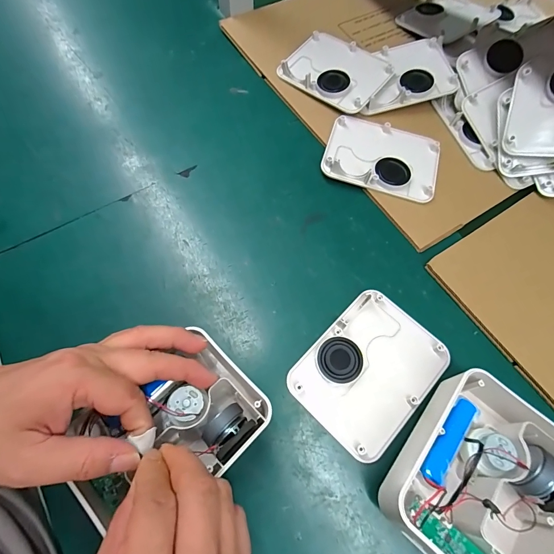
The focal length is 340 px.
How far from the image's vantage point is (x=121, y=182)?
1.231ft

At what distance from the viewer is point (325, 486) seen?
0.27 meters

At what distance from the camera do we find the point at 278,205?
36.8 cm

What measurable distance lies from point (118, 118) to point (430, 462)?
1.586 feet

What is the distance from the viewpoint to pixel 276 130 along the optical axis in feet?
1.33

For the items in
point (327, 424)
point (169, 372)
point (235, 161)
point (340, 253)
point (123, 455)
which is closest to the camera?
point (123, 455)

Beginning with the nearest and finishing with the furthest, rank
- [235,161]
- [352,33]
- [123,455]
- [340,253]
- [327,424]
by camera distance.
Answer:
1. [123,455]
2. [327,424]
3. [340,253]
4. [235,161]
5. [352,33]

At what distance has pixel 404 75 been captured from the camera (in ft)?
1.36

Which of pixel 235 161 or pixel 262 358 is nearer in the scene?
pixel 262 358

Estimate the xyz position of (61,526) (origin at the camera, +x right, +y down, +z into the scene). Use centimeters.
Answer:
(-16.1, 18.6, 25.1)

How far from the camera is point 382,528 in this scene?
25.4 centimetres

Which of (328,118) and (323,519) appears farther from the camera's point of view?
(328,118)

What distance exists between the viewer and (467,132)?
0.41 meters

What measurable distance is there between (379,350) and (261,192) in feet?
0.68

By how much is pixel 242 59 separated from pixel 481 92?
30.7 cm

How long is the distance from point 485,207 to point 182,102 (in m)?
0.38

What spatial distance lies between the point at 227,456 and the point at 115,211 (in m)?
0.27

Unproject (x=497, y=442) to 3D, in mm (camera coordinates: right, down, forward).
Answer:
(159, 119, 241)

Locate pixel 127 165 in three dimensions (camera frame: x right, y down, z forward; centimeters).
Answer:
(-17.2, -12.8, 38.6)

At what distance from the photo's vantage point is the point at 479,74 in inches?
15.90

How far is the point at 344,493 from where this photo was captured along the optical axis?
26.3 cm

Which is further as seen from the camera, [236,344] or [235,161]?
[235,161]

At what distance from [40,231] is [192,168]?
0.556 ft
